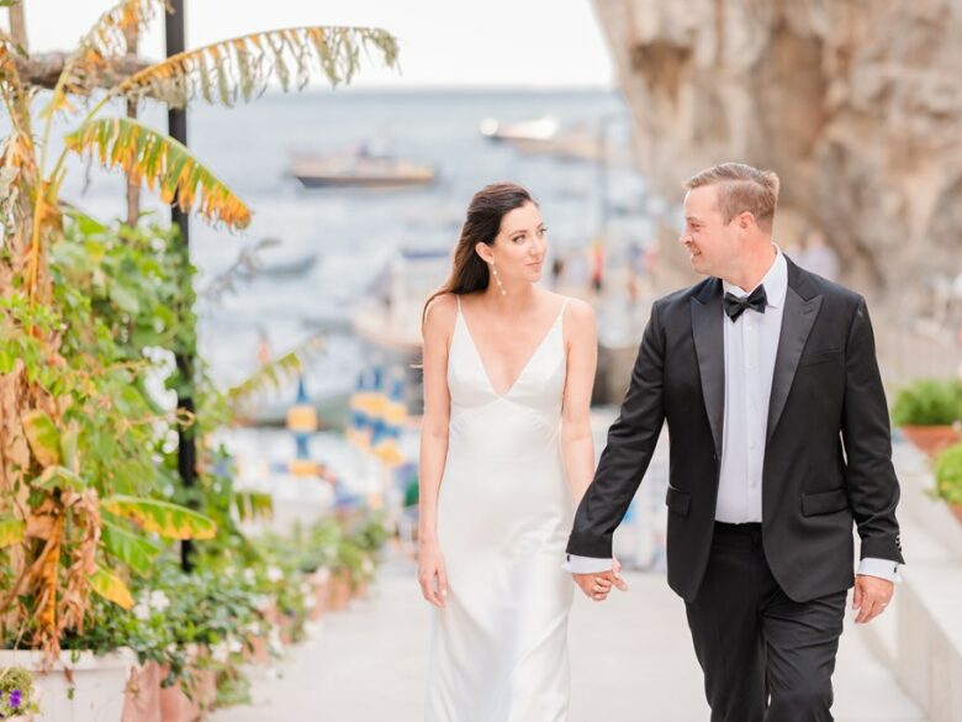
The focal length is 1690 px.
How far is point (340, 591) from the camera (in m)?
11.672
